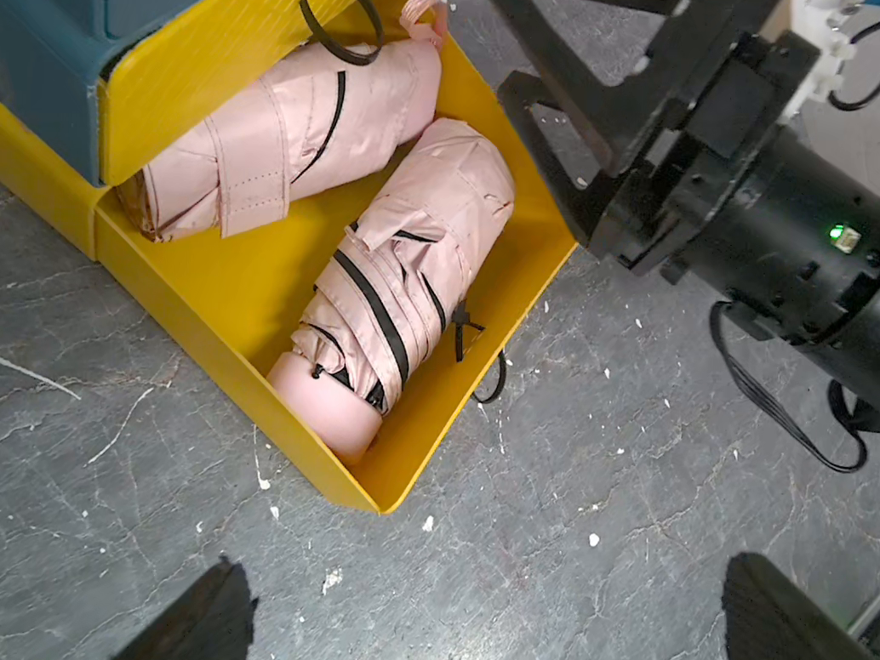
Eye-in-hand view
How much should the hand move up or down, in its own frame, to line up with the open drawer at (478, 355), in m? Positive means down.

0.066

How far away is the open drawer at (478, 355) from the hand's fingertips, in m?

0.177

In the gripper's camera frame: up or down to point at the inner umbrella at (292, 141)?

up

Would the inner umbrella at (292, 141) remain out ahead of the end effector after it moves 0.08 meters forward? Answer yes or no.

yes

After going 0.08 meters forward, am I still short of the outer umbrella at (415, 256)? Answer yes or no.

yes

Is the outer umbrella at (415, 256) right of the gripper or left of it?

left

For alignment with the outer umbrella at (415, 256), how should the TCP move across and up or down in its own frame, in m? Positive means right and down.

-0.034, 0.028

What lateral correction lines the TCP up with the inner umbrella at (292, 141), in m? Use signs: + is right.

-0.079

